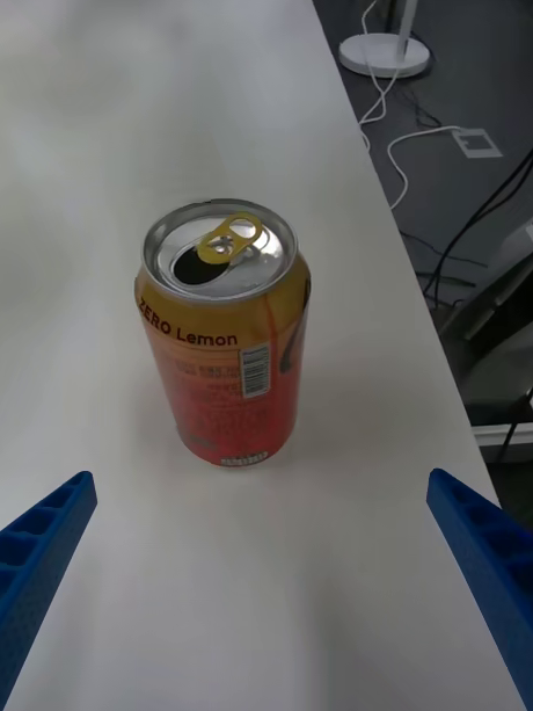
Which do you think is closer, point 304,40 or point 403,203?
point 304,40

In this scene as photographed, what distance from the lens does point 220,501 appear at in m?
0.231

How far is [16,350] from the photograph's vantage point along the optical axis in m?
0.290

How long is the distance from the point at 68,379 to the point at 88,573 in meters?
0.115

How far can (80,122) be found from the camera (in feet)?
1.534

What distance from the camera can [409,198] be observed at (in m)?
1.673

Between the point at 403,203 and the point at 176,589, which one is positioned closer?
the point at 176,589

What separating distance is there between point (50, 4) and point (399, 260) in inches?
28.30

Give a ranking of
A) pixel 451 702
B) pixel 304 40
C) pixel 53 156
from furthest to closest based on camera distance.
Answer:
pixel 304 40 > pixel 53 156 > pixel 451 702

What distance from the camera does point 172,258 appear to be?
0.519 ft

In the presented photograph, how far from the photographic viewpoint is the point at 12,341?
0.966 feet

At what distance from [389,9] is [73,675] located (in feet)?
11.282

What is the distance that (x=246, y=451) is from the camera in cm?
21.9

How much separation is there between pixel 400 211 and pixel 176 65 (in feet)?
4.081

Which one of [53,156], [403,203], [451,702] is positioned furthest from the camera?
[403,203]

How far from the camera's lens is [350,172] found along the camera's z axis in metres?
0.409

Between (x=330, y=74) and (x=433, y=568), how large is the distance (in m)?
0.537

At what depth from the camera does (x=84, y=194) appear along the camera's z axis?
0.392 meters

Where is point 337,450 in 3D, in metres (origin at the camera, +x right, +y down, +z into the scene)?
(0.039, 0.052, 0.248)

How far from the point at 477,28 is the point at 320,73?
287.8 cm

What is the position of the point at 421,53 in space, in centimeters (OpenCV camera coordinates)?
(79.3, -154.6, 231.1)

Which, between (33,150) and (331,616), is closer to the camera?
(331,616)

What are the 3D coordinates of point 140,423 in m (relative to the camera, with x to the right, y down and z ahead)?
(-0.071, 0.039, 0.258)
